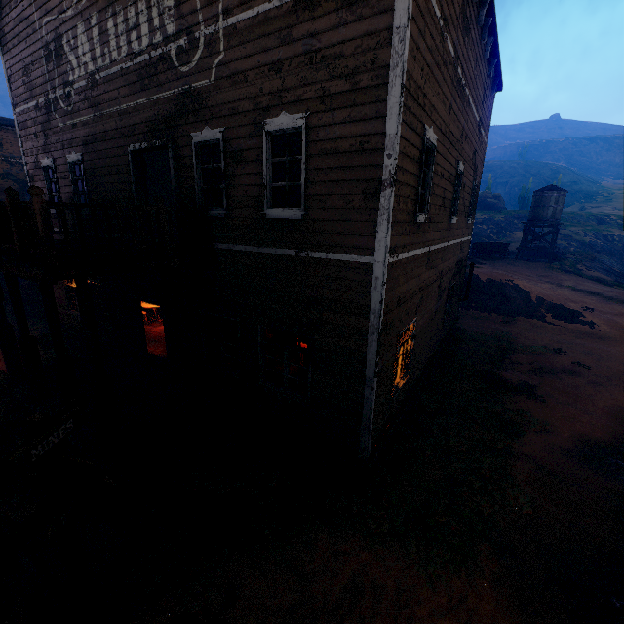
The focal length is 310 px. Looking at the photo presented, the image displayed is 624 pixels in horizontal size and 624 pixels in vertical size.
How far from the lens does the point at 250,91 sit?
5.73 metres

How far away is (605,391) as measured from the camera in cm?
1116

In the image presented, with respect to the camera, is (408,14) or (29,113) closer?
(408,14)

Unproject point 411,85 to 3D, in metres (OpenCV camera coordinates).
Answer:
(1.55, -3.52, 4.84)

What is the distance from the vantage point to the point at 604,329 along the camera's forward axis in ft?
55.6

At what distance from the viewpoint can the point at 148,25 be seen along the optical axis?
6.73 metres

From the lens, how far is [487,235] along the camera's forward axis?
1609 inches

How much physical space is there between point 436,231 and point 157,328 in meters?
11.6

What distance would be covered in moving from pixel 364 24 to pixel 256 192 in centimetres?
306

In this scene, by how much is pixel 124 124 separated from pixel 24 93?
5.94 m

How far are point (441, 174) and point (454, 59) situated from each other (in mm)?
2243

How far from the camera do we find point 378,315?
5383mm

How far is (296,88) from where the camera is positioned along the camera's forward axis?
5.26 m

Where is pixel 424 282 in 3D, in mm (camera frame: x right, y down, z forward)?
(2913, -769, 8070)

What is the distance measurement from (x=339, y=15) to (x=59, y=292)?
13718 mm

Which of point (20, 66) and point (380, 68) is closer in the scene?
point (380, 68)

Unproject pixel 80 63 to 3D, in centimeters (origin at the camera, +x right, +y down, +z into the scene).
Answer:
(-619, -663, 834)

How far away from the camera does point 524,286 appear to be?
67.1 ft

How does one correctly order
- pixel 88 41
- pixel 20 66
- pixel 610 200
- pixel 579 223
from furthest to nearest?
pixel 610 200
pixel 579 223
pixel 20 66
pixel 88 41

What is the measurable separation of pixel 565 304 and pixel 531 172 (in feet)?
216

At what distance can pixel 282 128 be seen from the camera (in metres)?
5.52

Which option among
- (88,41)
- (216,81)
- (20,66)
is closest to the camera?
(216,81)

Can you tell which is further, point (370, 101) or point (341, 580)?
point (341, 580)
